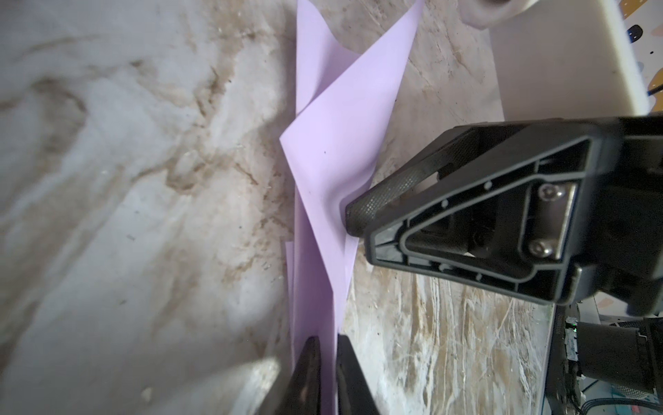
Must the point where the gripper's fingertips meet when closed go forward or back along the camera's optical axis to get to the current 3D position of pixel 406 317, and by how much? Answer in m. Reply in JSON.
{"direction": "forward", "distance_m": 0.043}

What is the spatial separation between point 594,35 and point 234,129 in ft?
0.43

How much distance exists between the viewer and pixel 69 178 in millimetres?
63

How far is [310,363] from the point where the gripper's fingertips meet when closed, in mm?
18

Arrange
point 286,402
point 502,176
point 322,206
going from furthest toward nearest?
point 322,206 → point 502,176 → point 286,402

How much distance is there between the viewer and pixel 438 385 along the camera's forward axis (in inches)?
5.78

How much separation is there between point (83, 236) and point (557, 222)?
152mm

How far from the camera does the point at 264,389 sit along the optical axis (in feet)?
0.28

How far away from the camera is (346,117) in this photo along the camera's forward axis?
0.12m

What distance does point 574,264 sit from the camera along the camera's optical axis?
0.291ft

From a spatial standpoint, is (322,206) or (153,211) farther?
(322,206)

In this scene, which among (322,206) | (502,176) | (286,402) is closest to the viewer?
(286,402)

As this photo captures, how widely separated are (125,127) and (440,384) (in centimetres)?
19.8

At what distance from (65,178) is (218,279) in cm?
4.8

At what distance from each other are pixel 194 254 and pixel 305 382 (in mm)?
52

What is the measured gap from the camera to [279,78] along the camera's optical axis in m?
0.11

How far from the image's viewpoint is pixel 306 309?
0.10 metres

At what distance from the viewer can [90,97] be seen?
2.65 inches

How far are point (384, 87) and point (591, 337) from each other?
39.3 centimetres

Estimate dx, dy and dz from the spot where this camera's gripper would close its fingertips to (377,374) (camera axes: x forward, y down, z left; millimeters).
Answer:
(24, 23, -27)

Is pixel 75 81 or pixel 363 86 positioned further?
pixel 363 86

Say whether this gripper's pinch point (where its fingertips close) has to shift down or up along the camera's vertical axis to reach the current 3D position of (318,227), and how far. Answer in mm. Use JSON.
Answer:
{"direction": "up", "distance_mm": 47}

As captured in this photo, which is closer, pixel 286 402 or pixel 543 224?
pixel 286 402

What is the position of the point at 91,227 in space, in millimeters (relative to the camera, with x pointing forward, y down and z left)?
(64, 2, 65)

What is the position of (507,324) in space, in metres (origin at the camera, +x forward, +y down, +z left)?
(0.223, 0.095, -0.174)

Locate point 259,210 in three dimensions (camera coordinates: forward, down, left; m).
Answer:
(0.093, -0.003, 0.027)

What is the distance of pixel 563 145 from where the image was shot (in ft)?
0.25
